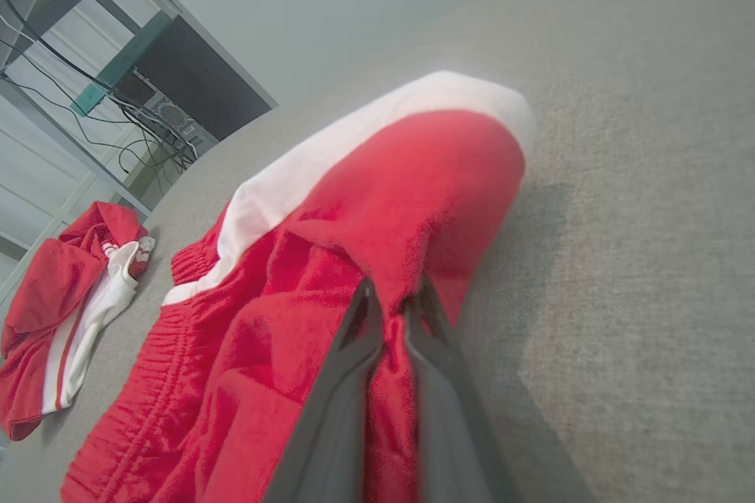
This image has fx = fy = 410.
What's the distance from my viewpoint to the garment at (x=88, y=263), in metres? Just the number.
0.342
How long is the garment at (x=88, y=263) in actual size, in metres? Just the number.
0.194
